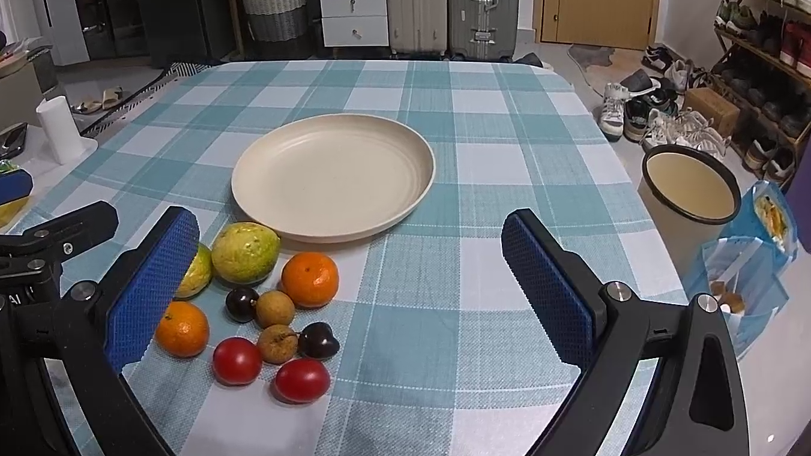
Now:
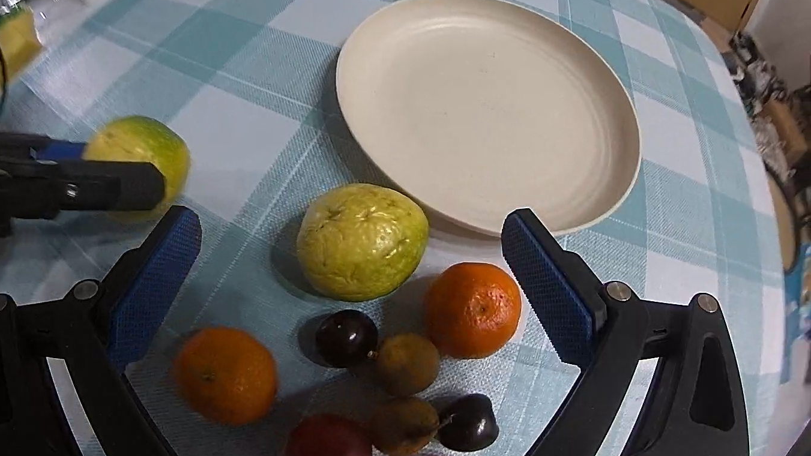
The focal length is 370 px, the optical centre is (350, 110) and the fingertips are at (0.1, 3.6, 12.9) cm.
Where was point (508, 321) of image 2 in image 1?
[330, 278]
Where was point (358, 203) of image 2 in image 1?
[235, 227]
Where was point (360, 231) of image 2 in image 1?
[235, 237]
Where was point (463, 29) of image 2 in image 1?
[317, 139]
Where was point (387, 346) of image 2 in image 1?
[261, 298]
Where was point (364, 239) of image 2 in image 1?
[238, 240]
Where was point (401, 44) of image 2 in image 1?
[275, 157]
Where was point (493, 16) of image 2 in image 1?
[338, 126]
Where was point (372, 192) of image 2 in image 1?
[243, 223]
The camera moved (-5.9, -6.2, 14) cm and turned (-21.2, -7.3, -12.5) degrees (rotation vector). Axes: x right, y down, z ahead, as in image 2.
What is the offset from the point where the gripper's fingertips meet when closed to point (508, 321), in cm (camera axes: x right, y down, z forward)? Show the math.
Same point in image 1: (330, 278)
Lens distortion: too large to triangulate
Depth by eye ≈ 11.3 cm
Right of the camera ≈ 6.0 cm
Down from the camera ≈ 7.9 cm
Offset = (right, down, depth) − fingertips = (6.0, 7.9, 11.3) − (0.1, 3.6, 12.9) = (5.9, 4.3, -1.6) cm
Between the fingers? no
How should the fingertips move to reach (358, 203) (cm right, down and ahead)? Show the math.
Same point in image 1: (235, 227)
Lens distortion: too large to triangulate
Depth by eye ≈ 13.1 cm
Right of the camera = (x − centre x) × depth ÷ focal length = (358 − 350) × 13.1 ÷ 370 = 0.3 cm
Down from the camera = (y − centre y) × depth ÷ focal length = (203 − 110) × 13.1 ÷ 370 = 3.3 cm
Offset = (right, down, depth) − fingertips = (0.3, 3.3, 13.1) − (0.1, 3.6, 12.9) = (0.2, -0.3, 0.2) cm
Between the fingers? yes
